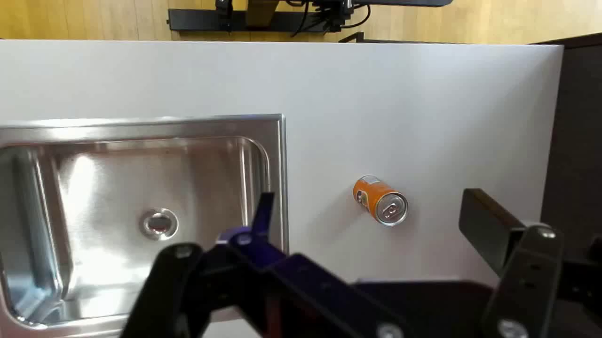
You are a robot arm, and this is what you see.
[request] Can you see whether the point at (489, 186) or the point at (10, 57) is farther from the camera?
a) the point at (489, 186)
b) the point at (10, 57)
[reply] a
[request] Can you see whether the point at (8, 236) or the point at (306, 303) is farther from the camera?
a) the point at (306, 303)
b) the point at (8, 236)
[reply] b
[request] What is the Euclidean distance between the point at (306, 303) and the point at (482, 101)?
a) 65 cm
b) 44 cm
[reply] a
